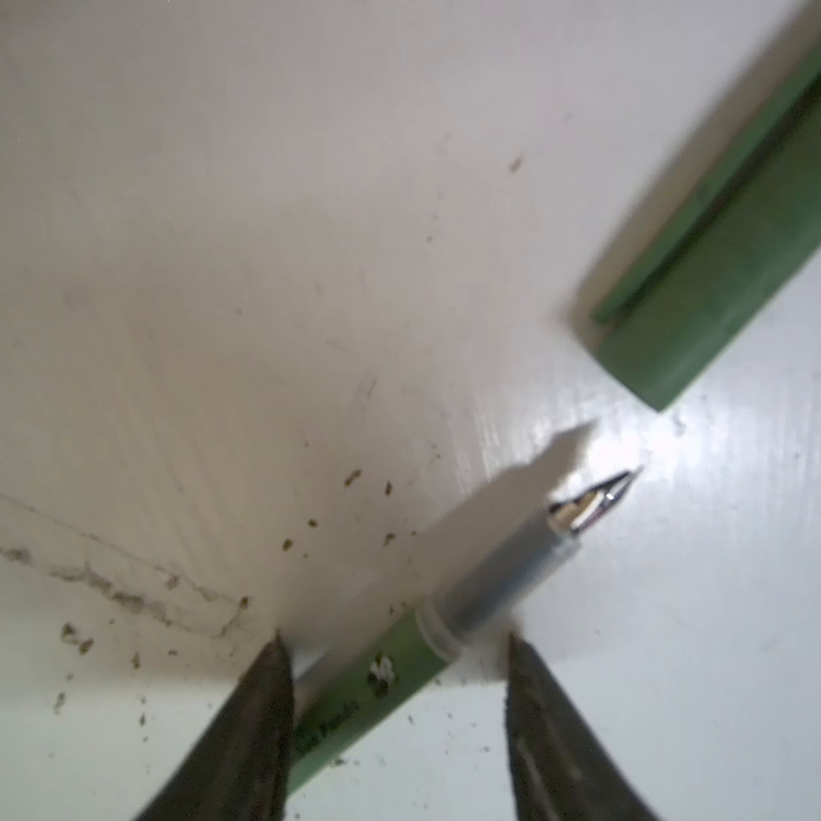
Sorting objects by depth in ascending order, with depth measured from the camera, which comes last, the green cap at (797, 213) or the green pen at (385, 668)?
the green pen
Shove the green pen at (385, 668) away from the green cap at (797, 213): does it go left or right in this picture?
left
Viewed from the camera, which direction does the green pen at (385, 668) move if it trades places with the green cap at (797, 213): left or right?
right
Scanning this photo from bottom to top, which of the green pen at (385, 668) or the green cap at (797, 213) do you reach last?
the green cap
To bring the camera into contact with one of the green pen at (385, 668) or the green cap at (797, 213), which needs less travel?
the green cap
